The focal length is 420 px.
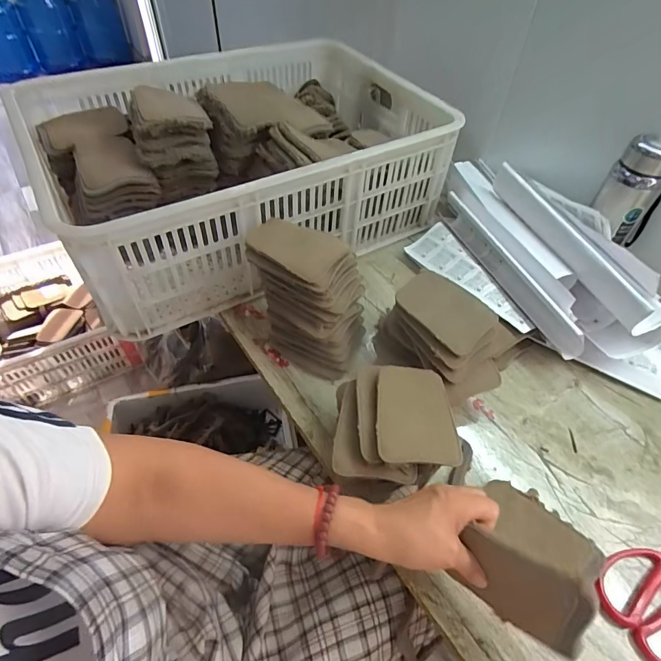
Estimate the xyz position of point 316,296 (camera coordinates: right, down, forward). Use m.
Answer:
(-0.017, -0.041, 0.507)

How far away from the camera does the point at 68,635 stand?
0.732ft

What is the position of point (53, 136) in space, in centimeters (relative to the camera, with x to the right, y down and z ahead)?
(-45.6, -32.0, 69.4)

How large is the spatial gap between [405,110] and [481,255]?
306 millimetres

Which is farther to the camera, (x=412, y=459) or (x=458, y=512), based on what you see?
(x=412, y=459)

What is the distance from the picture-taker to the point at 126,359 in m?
1.211

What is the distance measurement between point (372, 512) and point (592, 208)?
1.923ft

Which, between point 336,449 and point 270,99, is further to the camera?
point 270,99

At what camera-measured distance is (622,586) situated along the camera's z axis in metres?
0.430

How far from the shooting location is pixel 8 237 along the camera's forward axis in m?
1.782

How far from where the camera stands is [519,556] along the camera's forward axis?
0.346 meters

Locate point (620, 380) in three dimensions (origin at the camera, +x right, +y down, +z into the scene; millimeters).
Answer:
(415, 71, 604)

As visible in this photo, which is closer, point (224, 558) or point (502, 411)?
point (224, 558)

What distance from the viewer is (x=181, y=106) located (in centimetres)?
66.6

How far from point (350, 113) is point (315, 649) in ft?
3.206

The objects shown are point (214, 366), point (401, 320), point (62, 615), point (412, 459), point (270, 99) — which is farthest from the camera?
point (214, 366)

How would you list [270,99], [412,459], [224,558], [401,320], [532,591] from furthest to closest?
[270,99] > [401,320] > [224,558] > [412,459] > [532,591]

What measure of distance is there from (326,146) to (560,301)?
0.461 metres

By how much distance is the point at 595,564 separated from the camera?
434mm

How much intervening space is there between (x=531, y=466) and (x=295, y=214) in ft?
1.484

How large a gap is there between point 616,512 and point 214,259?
0.581m

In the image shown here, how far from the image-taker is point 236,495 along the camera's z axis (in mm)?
349

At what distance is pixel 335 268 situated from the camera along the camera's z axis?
0.502 m
